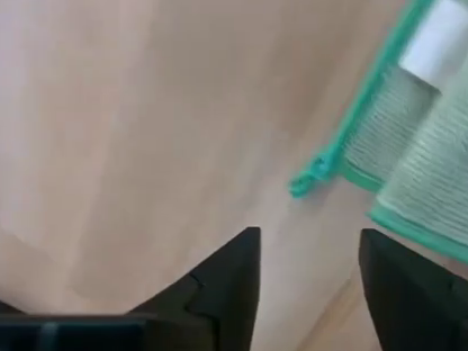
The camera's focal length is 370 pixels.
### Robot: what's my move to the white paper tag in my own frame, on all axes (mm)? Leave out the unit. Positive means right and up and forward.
(45, 63, 34)

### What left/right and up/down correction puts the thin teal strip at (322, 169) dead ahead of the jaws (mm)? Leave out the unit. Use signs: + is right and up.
(5, 11)

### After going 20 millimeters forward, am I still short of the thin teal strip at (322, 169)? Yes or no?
yes

